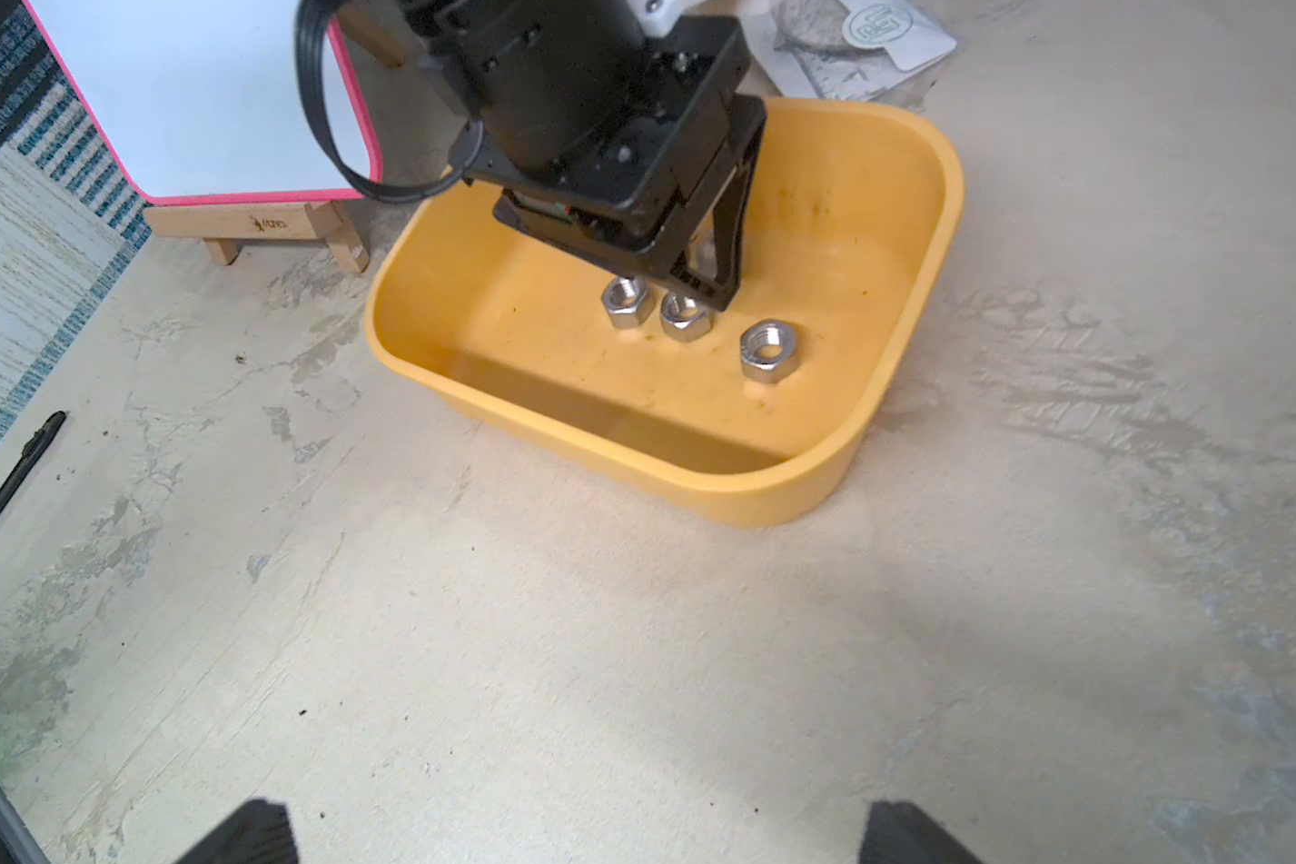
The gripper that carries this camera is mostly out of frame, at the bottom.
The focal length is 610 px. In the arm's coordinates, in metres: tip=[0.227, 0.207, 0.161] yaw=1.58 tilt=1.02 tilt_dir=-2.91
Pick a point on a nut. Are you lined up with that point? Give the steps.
Nut: at (626, 300)
Where the gripper would land if lowered vertically: (728, 859)
Offset right in the picture ≈ -0.022 m
Offset up in the picture ≈ 0.241 m
Picture right, in the arm's axes = (cos(yaw), sin(yaw)) = (cos(1.58), sin(1.58)) = (-0.009, 1.000)
Picture up, in the arm's axes = (-sin(yaw), cos(yaw)) = (-1.000, -0.009)
Move = offset right * picture right + offset up * picture up = -0.022 * (-0.009, 1.000) + 0.241 * (-1.000, -0.009) = (-0.241, -0.024) m
Goal = tip + move = (0.227, 0.207) + (-0.241, -0.024) = (-0.014, 0.183) m
Length of the move = sqrt((-0.241)^2 + (-0.024)^2) = 0.242 m
Lined up (within 0.02 m)? 0.242 >= 0.02, so no
